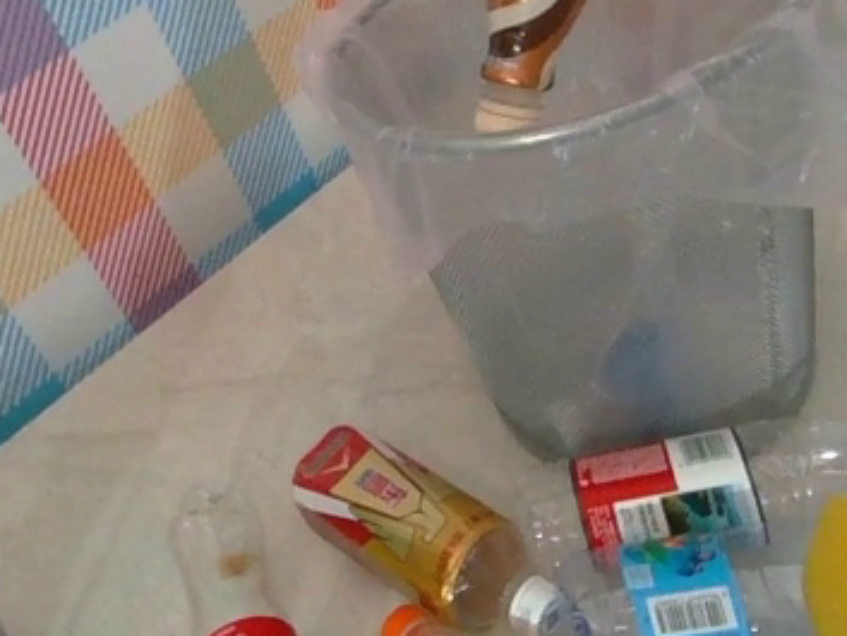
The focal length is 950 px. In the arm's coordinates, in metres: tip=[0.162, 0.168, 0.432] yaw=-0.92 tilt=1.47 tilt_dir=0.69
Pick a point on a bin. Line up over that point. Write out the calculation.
Bin: pixel (617, 267)
Going straight down, the gripper lands: below the picture
Gap right in the picture ≈ 0.067 m
Gap up in the picture ≈ 0.310 m
Picture right, in the arm's axes = (cos(yaw), sin(yaw)) = (cos(-0.92), sin(-0.92)) = (0.606, -0.796)
Picture up, in the arm's axes = (-sin(yaw), cos(yaw)) = (0.796, 0.606)
Move = gap right × picture right + gap up × picture up = 0.067 × (0.606, -0.796) + 0.310 × (0.796, 0.606) = (0.287, 0.135) m
Goal = tip + move = (0.162, 0.168) + (0.287, 0.135) = (0.449, 0.303) m
Distance to move = √(0.287² + 0.135²) = 0.317 m
Lined up before moving (within 0.02 m)? 0.317 ≥ 0.02, so no
